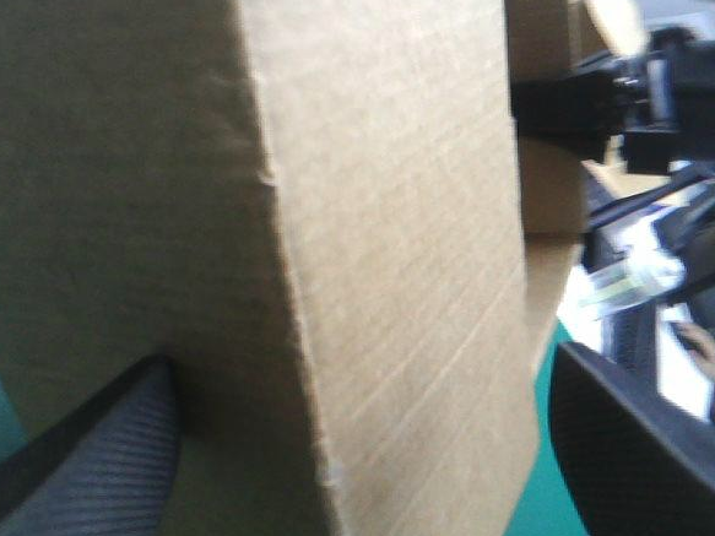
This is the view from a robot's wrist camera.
1. which one closer to camera, the spot at <570, 401> or the spot at <70, 515>?
the spot at <70, 515>
2. Please determine whether the spot at <339, 361> is closer to the camera than the spot at <171, 64>. Answer yes or no.
no
3. the depth at the spot at <36, 487> (mm)?
76 mm
4. Estimate the distance between the camera and the spot at <644, 412>. (in mm)
90 mm
5. Tell me how far into the scene the spot at <666, 450> sits, measured from the camera. (in mm)
81 mm
